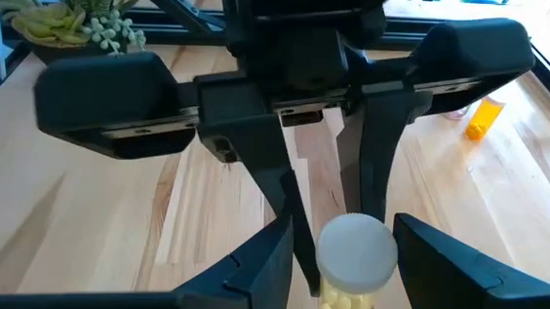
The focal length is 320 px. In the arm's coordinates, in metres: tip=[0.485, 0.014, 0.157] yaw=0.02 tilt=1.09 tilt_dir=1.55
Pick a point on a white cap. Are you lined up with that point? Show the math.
White cap: pixel (356, 246)
Going straight down, the gripper lands at: (349, 224)
Offset right in the picture ≈ 0.002 m
Offset up in the picture ≈ -0.010 m
Picture right, in the arm's axes = (cos(yaw), sin(yaw)) = (cos(0.02), sin(0.02)) = (1.000, 0.020)
Picture up, in the arm's axes = (-sin(yaw), cos(yaw)) = (-0.020, 1.000)
Move = offset right × picture right + offset up × picture up = 0.002 × (1.000, 0.020) + (-0.010) × (-0.020, 1.000) = (0.002, -0.010) m
Target = tip + move = (0.485, 0.014) + (0.002, -0.010) = (0.487, 0.004) m
Distance to move = √(0.002² + (-0.010)²) = 0.010 m
Lined up (within 0.02 m)? 0.010 < 0.02, so yes
